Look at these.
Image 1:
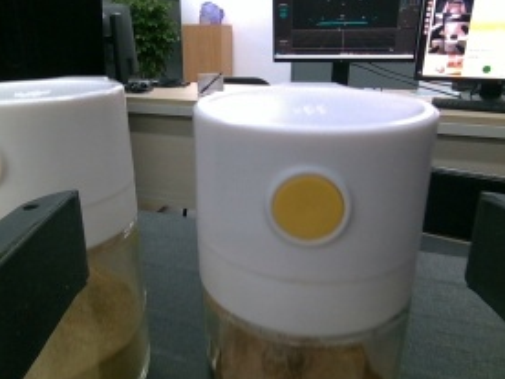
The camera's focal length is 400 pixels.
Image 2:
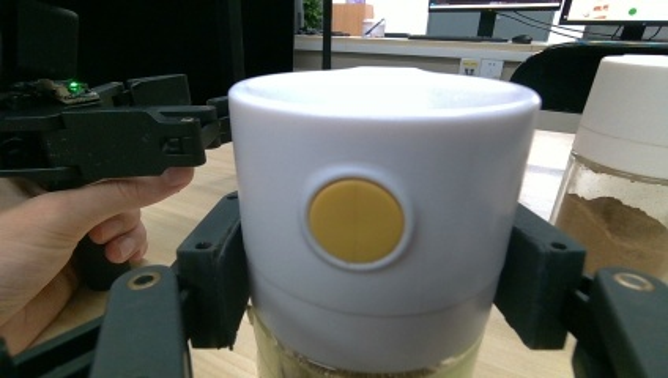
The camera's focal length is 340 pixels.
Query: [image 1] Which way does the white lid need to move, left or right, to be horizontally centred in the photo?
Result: Right.
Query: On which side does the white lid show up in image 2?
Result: Right.
